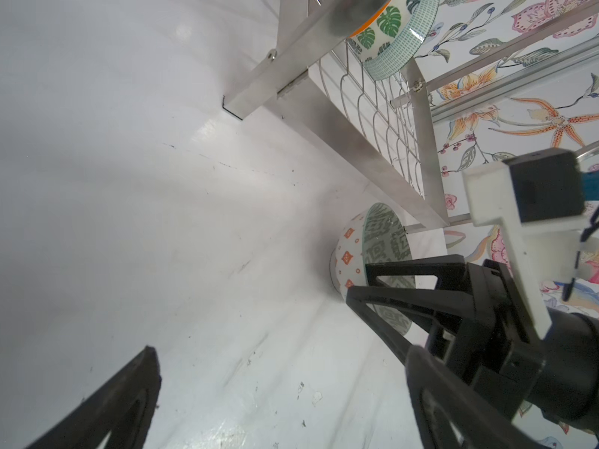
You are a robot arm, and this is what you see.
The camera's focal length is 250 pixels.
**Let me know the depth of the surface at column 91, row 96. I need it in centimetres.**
Approximately 12.7 cm.

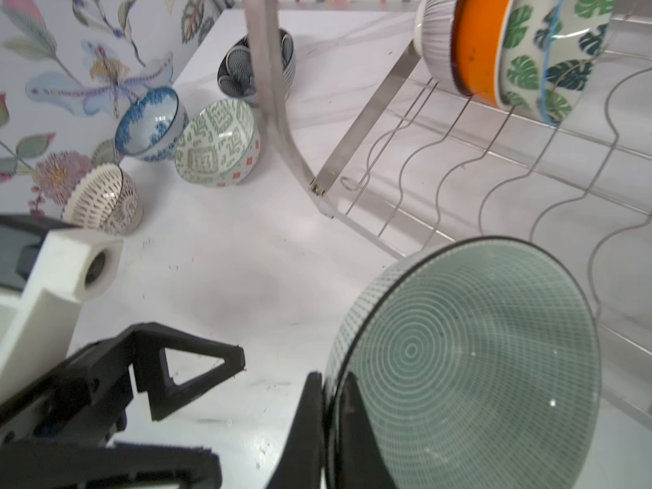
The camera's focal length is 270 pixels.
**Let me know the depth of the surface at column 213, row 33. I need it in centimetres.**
Approximately 52.4 cm.

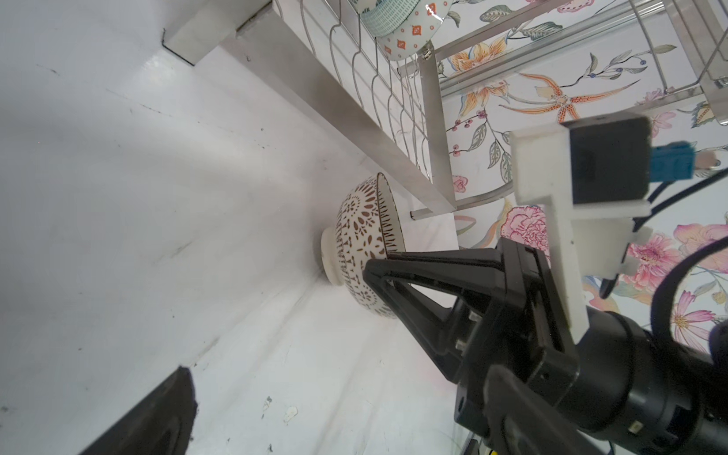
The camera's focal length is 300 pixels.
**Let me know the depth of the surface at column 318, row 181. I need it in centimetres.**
Approximately 27.5 cm.

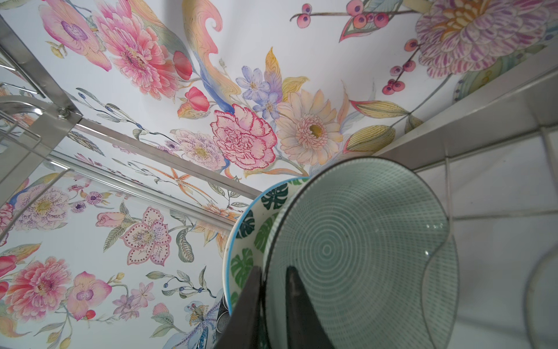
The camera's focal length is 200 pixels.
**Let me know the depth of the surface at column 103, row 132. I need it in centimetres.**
Approximately 22.2 cm.

